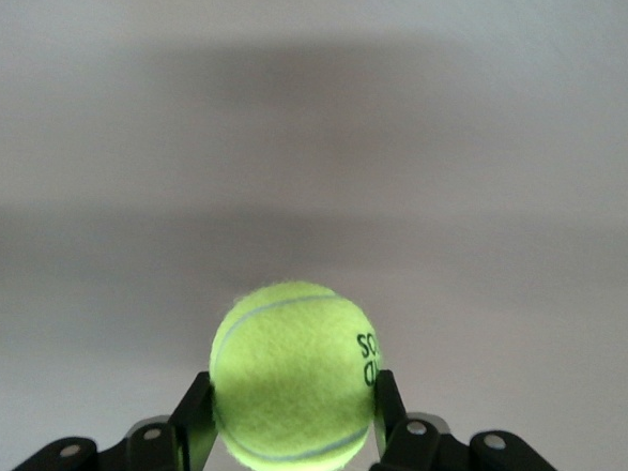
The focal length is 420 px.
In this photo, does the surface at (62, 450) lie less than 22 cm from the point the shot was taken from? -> Yep.
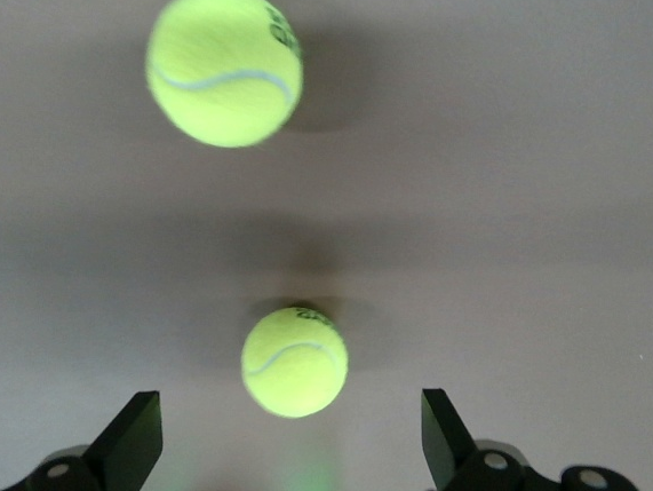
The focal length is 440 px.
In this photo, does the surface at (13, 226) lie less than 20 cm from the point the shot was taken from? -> Nope.
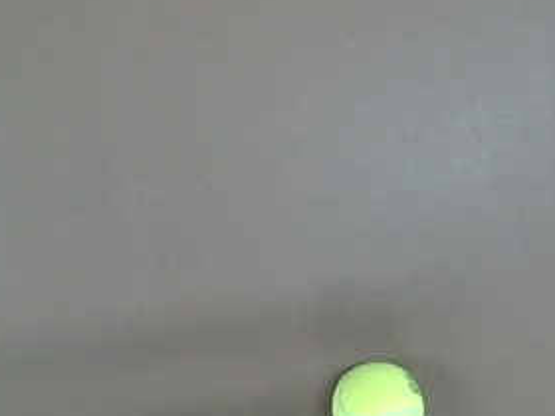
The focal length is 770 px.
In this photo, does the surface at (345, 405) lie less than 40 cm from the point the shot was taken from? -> Nope.
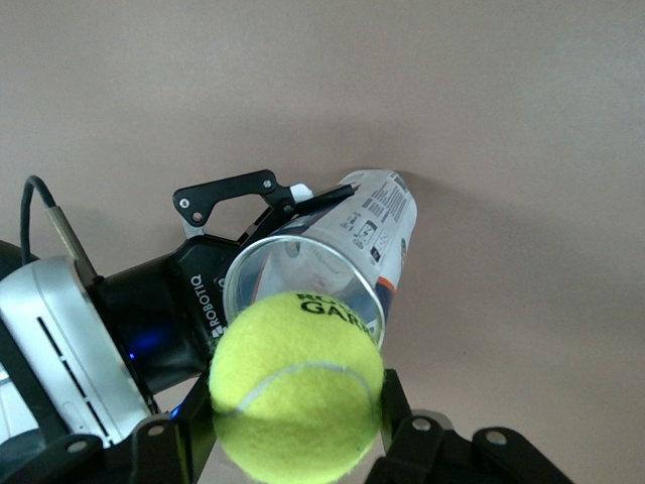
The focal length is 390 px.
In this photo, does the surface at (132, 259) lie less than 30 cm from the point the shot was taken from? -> Nope.
